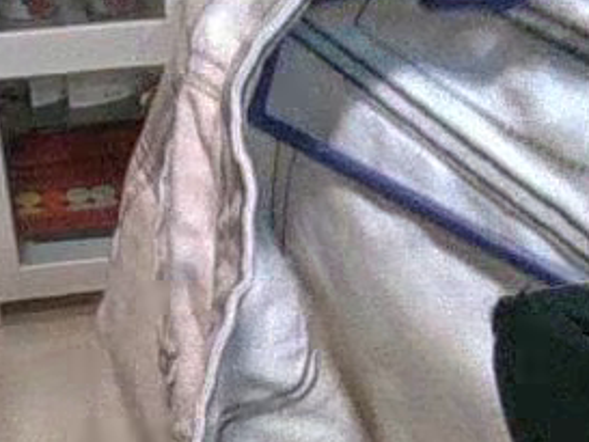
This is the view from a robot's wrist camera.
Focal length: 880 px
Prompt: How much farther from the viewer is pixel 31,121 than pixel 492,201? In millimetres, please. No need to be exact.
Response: 864 millimetres

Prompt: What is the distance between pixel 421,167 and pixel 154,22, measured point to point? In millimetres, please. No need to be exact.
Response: 843 millimetres

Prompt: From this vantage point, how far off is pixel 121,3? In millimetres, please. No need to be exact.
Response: 1072 millimetres

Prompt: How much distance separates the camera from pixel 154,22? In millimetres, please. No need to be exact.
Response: 1043 millimetres

